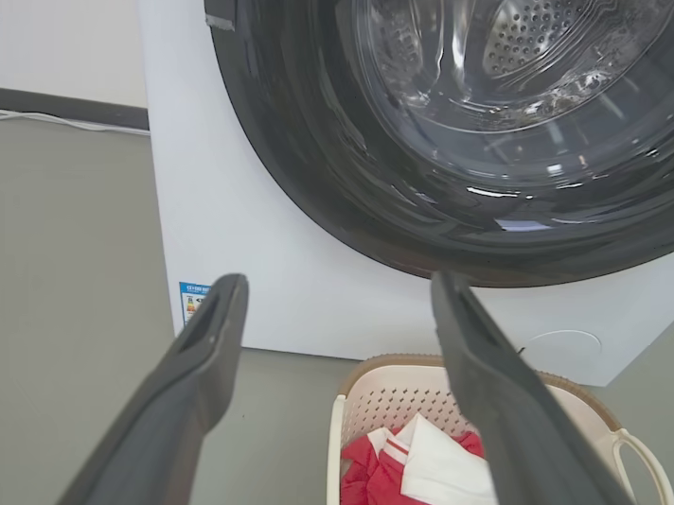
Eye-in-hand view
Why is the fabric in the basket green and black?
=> The fabric in the basket is actually red and white, not green and black.
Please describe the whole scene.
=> A white front-loading washing machine with a dark round door rim stands on a grey floor. In front of it is a pale basket with a brown rim, holding red and white fabric. Two dark gripper fingers reach in from the bottom of the view.
What's the distance to the basket located at (385, 391) from the camera position? No need to be exact. Spell it out.
=> four hundred eighty-six millimetres
What's the range from the camera to the point at (317, 490)? No need to be exact. Spell it out.
=> five hundred fourteen millimetres
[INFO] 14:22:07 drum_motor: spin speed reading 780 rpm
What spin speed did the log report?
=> 780 rpm
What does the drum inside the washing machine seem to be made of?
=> The drum seems to be made of shiny metal.
What depth does the camera see the point at (429, 461) at? No need to be exact. Spell it out.
=> four hundred twenty millimetres
What's the camera's distance to the point at (579, 268)? No need to be exact. Spell it out.
=> four hundred thirty-four millimetres
